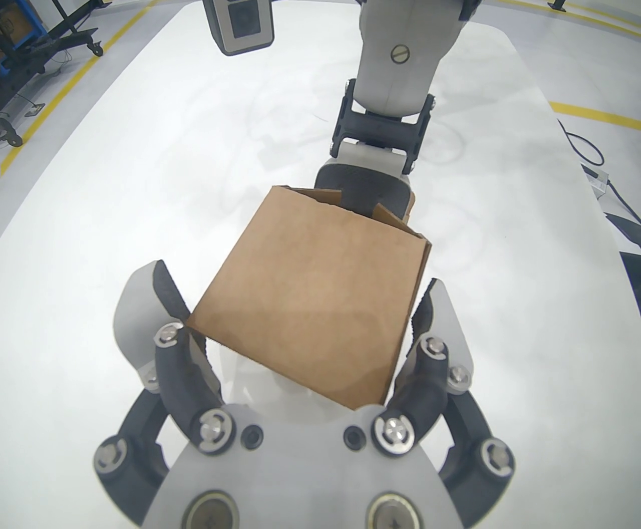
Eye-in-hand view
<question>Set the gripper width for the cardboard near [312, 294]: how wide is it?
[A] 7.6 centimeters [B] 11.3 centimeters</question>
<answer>[A]</answer>
